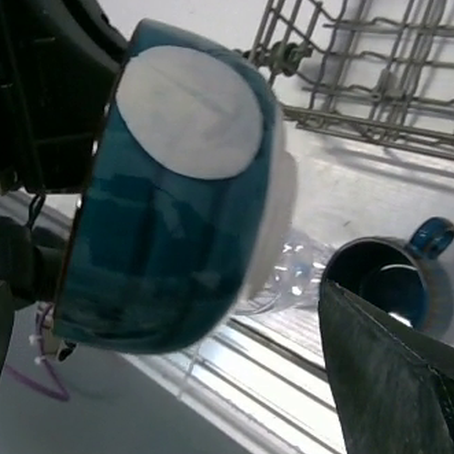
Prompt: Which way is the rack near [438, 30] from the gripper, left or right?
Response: Right.

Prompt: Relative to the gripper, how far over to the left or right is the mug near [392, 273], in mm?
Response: Right: 160 mm.

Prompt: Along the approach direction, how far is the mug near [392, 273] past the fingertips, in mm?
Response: 151 mm.

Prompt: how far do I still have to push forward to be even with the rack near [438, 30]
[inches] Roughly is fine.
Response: 12 in.

